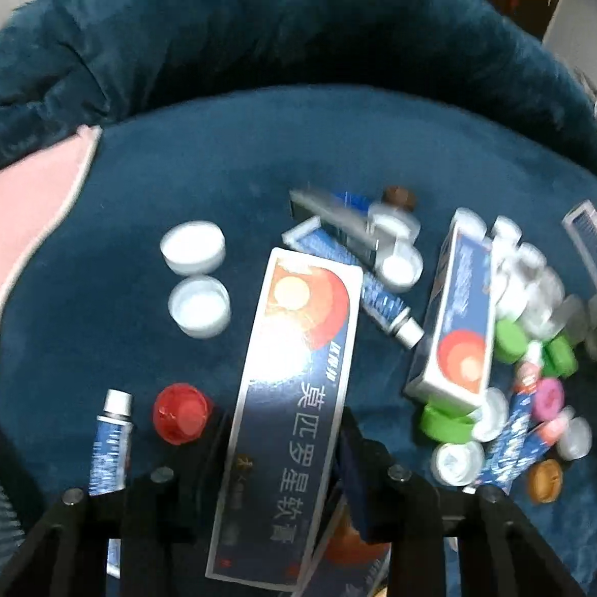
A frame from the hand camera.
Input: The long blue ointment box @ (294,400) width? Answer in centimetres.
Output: ~3.7 cm
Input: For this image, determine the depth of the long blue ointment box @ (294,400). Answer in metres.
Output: ~0.110 m
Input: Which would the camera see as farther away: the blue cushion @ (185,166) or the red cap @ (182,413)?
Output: The blue cushion
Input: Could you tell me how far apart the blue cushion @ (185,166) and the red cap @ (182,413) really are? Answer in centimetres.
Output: ~20.0 cm
